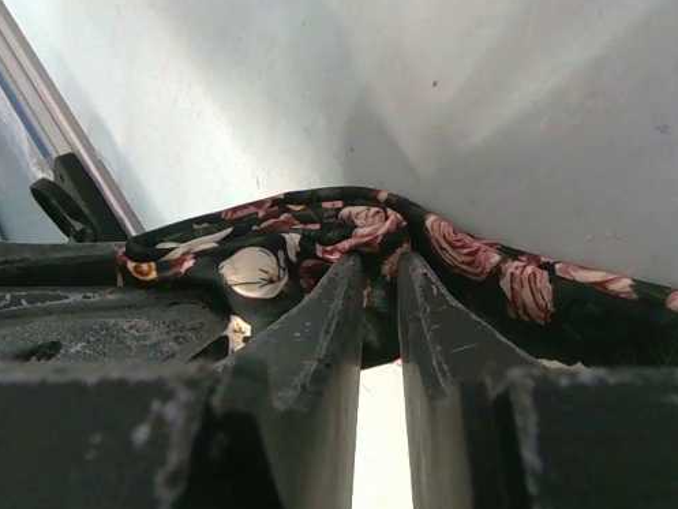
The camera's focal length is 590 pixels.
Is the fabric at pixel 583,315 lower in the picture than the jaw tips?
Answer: yes
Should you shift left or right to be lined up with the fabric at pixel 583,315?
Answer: right
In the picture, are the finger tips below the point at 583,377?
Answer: no
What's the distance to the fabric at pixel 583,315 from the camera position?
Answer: approx. 11.2 cm
